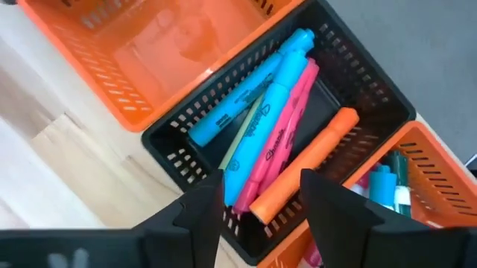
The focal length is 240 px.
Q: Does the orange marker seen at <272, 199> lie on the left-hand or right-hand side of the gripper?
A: right
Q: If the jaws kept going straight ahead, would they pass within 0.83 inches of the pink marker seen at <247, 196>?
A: nope
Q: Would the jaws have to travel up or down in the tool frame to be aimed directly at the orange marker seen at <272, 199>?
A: down
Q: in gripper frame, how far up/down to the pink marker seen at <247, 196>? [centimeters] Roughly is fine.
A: 5 centimeters down
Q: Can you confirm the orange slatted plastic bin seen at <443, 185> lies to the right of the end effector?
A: yep
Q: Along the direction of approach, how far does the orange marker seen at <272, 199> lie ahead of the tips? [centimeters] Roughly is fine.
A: 5 centimeters
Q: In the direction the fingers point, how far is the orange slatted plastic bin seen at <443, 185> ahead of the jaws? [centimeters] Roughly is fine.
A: 6 centimeters
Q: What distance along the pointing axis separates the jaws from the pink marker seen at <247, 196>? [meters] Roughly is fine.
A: 0.05 meters
